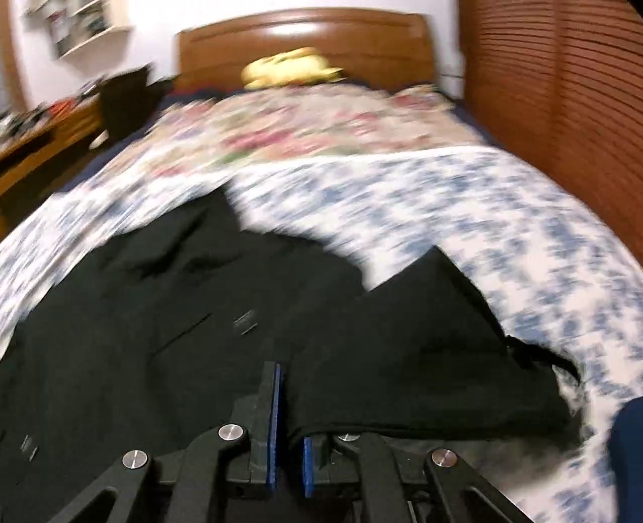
Operator: Let me know the depth of the surface at column 497, row 240. Answer in inches. Return JSON.
Robot: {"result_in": 13.8}
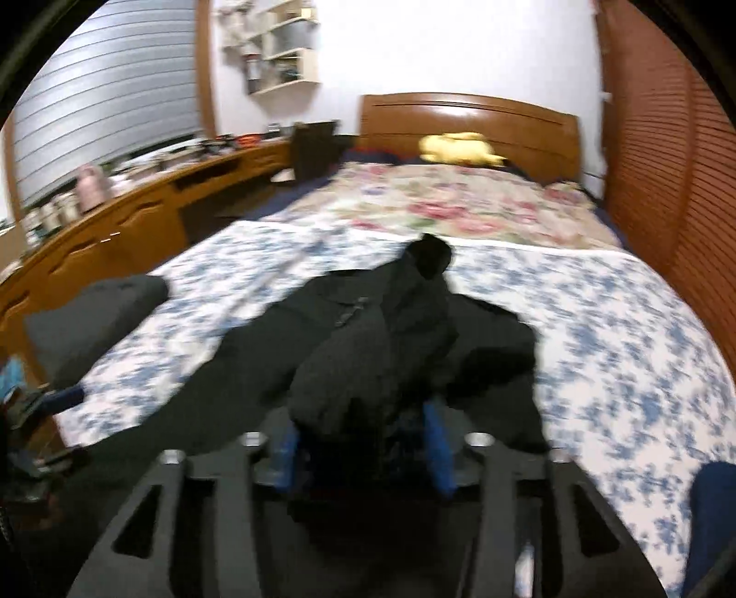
Operator: Let me know the depth of the surface at column 465, row 154. Answer in inches. Return JSON.
Robot: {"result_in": 50.3}
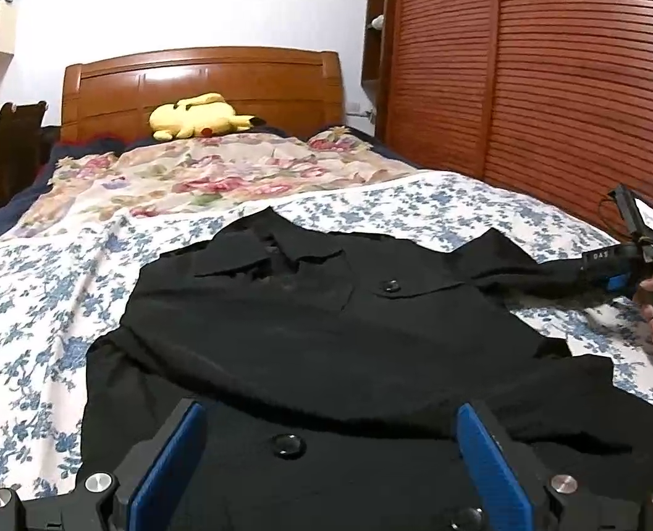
Operator: Let me know the depth of the surface at column 516, row 462. Answer in inches. Return JSON.
Robot: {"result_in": 3.0}
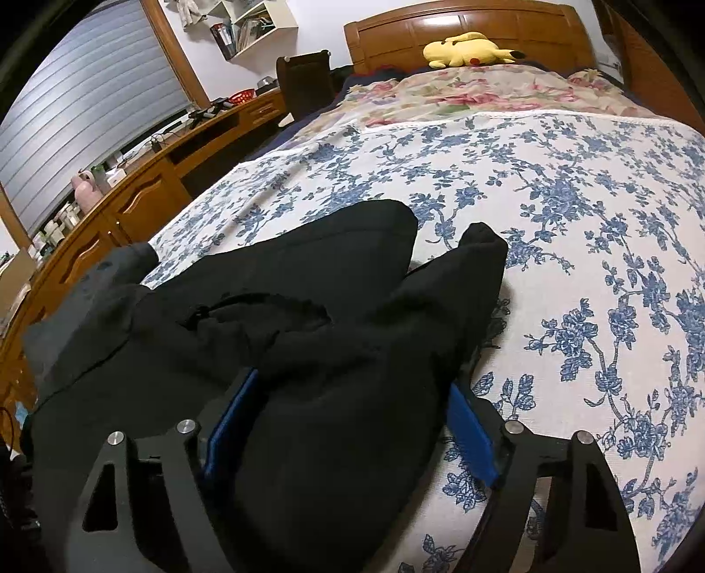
Operator: Let me know the depth of the surface at column 262, row 318. Answer in inches. Return JSON.
Robot: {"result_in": 6.1}
